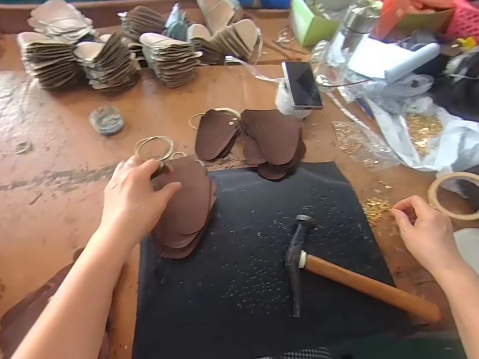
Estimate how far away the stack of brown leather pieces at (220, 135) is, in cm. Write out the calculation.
Edge pixels: (212, 109), (212, 160)
True size ≈ 11.8 cm
Apparent size = 160 - 109 = 51 px
Focal length ≈ 220 px
Distance = focal length · true size / apparent size = 220 · 11.8 / 51 = 50.9 cm
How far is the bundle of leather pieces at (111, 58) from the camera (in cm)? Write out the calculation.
Edge pixels: (101, 35), (123, 90)
True size ≈ 14.7 cm
Apparent size = √((123 - 101)² + (90 - 35)²) = 59 px
Distance = focal length · true size / apparent size = 220 · 14.7 / 59 = 54.8 cm
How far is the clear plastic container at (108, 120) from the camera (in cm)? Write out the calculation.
Edge pixels: (99, 107), (114, 134)
True size ≈ 7.2 cm
Apparent size = √((114 - 99)² + (134 - 107)²) = 31 px
Distance = focal length · true size / apparent size = 220 · 7.2 / 31 = 51.1 cm
